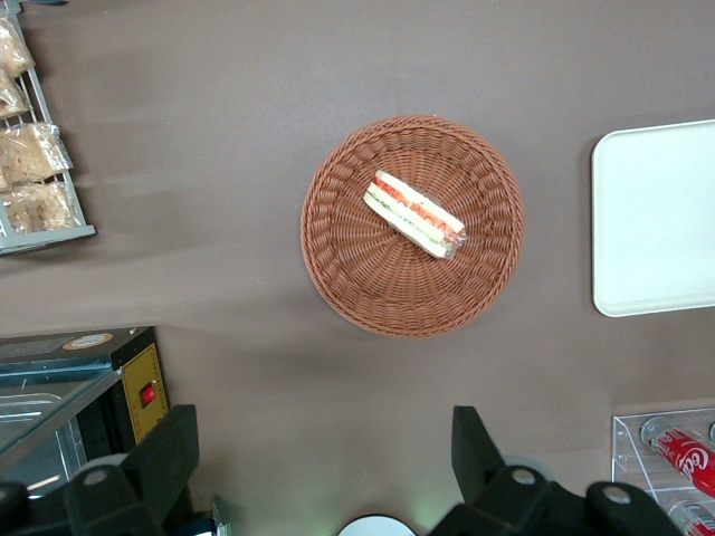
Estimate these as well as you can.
**Question:** farther from camera: the sandwich located at <415, 216> than the cream tray located at <660, 218>?
Options: No | Yes
**Answer:** No

**Question:** Distance of the round reddish-brown basket located at <336, 280> relative to the cream tray located at <660, 218>?
Options: 47 cm | 228 cm | 80 cm | 135 cm
**Answer:** 47 cm

**Question:** What depth would a depth sensor at the camera report for the round reddish-brown basket located at <336, 280>?
Options: 31 cm | 61 cm | 117 cm | 16 cm
**Answer:** 61 cm

**Question:** what depth is the spot at <536, 356> at
Options: 40 cm | 15 cm | 66 cm | 24 cm
**Answer:** 66 cm

